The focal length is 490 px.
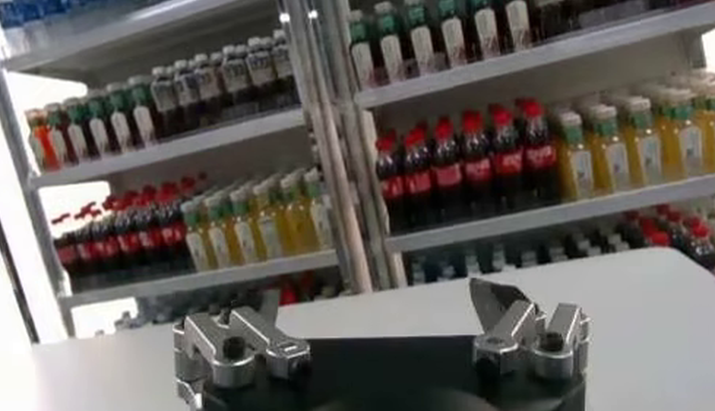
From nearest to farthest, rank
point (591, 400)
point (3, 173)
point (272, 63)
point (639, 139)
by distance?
point (591, 400), point (639, 139), point (272, 63), point (3, 173)

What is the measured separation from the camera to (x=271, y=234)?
127.4 cm

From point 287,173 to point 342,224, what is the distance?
1.227 feet

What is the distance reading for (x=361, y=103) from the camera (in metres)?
1.148

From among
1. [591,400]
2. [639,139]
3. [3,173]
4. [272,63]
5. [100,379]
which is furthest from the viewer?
[3,173]

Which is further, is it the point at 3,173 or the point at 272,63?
the point at 3,173

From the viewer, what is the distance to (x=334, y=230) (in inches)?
43.79

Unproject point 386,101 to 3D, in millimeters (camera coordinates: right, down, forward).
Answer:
(70, -248, 1147)

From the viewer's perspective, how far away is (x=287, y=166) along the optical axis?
156.3 cm

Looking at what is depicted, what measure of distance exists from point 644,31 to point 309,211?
0.865 metres

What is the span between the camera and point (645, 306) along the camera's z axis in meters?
0.459

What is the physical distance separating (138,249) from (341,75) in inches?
29.84

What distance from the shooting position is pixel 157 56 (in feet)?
5.233

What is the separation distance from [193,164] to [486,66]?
100.5 cm

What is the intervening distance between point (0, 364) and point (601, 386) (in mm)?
846

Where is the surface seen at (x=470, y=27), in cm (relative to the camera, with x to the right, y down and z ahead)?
(26.7, -42.3, 113.0)

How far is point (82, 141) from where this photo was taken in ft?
4.566

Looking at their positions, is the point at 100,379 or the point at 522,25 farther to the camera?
the point at 522,25

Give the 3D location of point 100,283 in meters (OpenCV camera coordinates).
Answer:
(-0.751, 0.225, 1.427)

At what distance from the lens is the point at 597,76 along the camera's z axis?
135.1 centimetres

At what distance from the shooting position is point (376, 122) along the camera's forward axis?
1.466m

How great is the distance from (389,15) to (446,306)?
825 millimetres

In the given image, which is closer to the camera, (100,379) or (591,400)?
(591,400)
